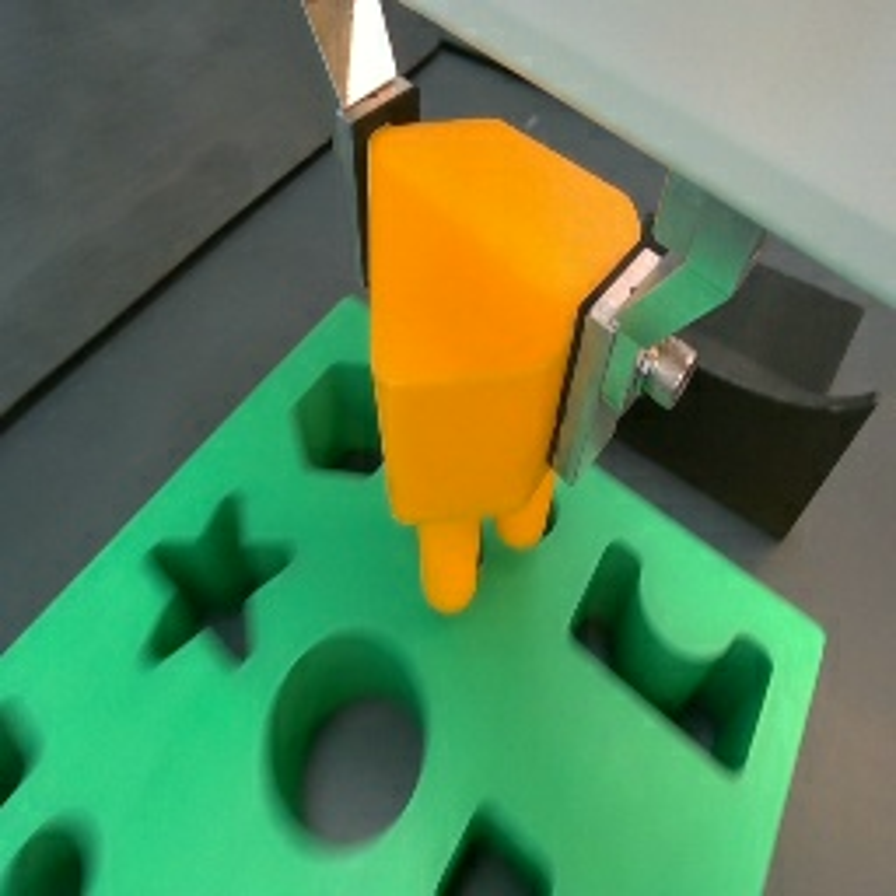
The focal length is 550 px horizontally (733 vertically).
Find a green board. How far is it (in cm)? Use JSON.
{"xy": [617, 708], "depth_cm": 18.0}
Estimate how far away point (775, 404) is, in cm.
23.0
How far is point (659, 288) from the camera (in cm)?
9.8
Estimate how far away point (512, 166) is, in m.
0.132
